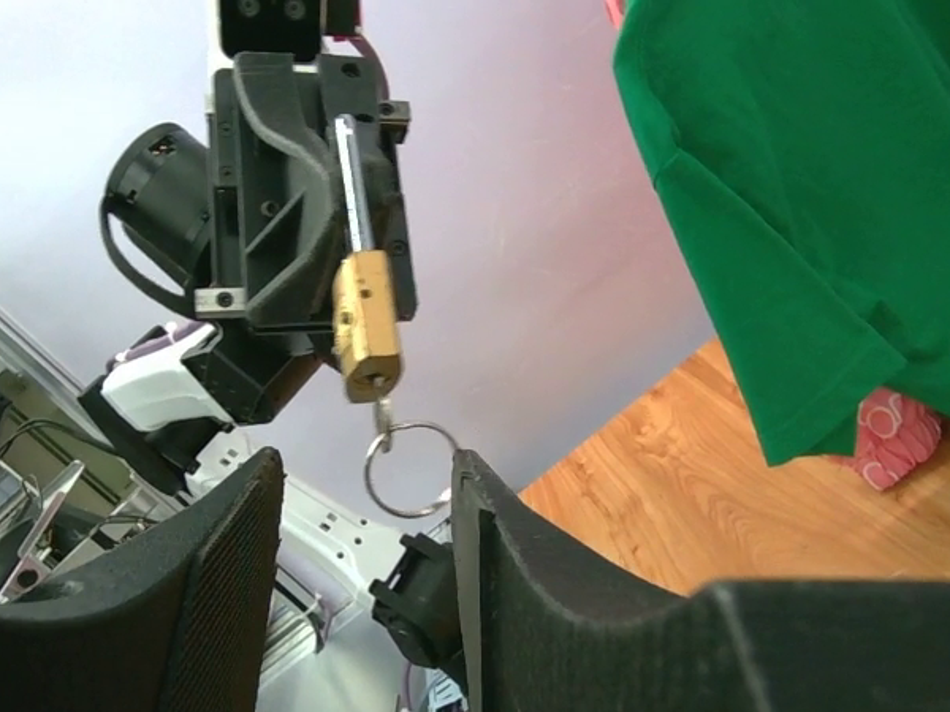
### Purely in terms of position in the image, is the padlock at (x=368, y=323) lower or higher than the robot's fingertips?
Higher

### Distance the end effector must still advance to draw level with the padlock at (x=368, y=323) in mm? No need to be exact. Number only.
19

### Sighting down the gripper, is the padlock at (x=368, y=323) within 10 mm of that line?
Nope

